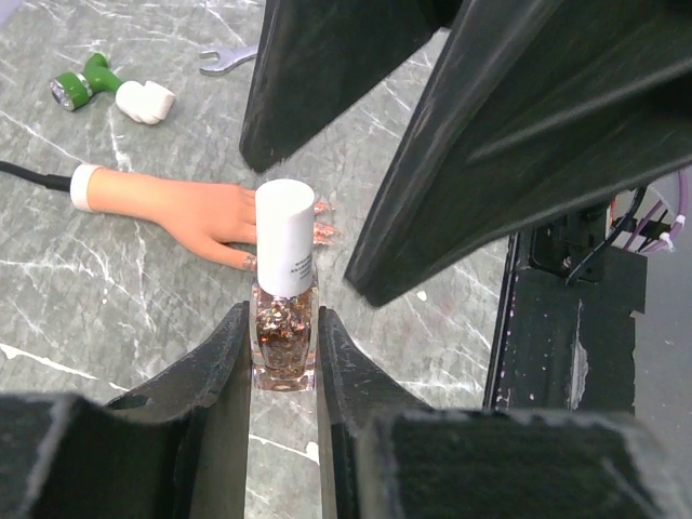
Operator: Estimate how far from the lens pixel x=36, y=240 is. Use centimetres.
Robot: 45.4
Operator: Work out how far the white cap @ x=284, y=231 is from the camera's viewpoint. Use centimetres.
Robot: 11.8
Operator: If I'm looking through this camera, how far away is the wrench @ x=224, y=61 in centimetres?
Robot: 58.6
